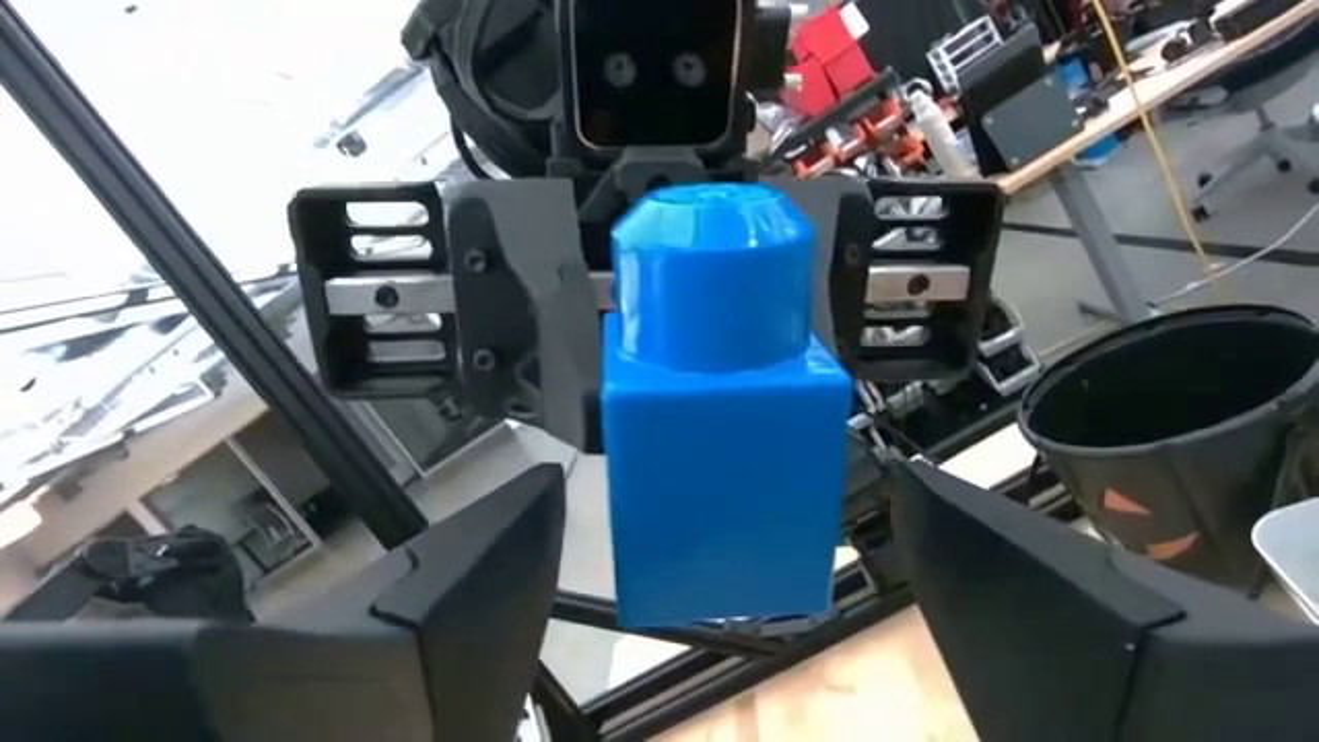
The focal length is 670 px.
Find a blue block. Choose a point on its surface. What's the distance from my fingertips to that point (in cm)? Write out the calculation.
Where the fingertips would meet: at (727, 488), depth ≈ 10.9 cm
Blue block: at (726, 398), depth ≈ 8.3 cm
Ahead = object depth − fingertip depth = 8.3 − 10.9 = -2.6 cm
Right of the fingertips ≈ -0.3 cm
Down from the fingertips ≈ -1.6 cm
Distance = √(ahead² + right² + down²) = √((-2.6)² + (-0.3)² + (-1.6)²) = 3.1 cm
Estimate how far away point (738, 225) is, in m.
0.08
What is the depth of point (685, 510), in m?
0.09
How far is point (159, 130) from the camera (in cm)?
323.6
